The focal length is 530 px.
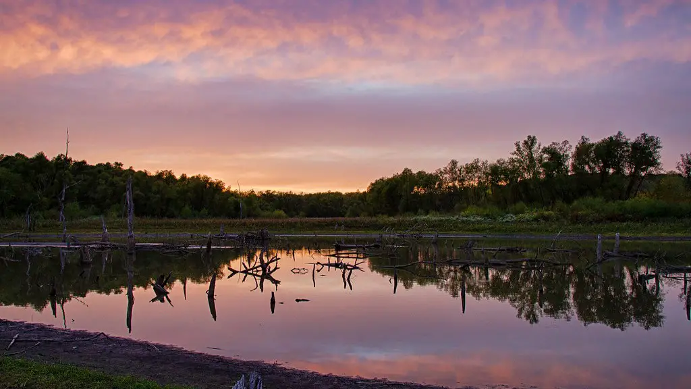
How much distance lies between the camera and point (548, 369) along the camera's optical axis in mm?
11625

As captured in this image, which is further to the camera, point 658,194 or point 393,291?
point 658,194

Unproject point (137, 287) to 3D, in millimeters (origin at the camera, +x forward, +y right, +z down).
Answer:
(23391, -9263, 4128)

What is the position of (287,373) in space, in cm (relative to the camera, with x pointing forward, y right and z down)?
(1058, -117, 361)

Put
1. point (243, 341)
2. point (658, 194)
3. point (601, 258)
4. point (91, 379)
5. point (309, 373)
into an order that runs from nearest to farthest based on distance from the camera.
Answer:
1. point (91, 379)
2. point (309, 373)
3. point (243, 341)
4. point (601, 258)
5. point (658, 194)

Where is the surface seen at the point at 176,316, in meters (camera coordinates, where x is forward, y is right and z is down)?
(17.09, -5.50, 3.96)

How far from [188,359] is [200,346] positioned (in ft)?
6.95

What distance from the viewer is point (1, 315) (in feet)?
54.1

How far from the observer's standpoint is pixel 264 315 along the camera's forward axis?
17.4m

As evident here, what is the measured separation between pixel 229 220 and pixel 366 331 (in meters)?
61.2

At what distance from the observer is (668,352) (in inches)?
512

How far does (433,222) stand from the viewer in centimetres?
7138

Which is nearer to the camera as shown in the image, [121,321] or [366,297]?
[121,321]

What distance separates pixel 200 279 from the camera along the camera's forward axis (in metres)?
26.0

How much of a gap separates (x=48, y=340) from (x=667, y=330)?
1671 centimetres

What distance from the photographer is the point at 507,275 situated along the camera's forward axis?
92.1 feet

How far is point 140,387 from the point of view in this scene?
336 inches

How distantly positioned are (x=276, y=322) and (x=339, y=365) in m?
4.94

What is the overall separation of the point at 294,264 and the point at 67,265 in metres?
13.5

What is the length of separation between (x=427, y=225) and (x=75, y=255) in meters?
44.4

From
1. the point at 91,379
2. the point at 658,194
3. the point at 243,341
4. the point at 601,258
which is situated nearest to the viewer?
the point at 91,379

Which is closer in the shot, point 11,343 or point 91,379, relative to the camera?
point 91,379

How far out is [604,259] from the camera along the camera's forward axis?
32688 millimetres
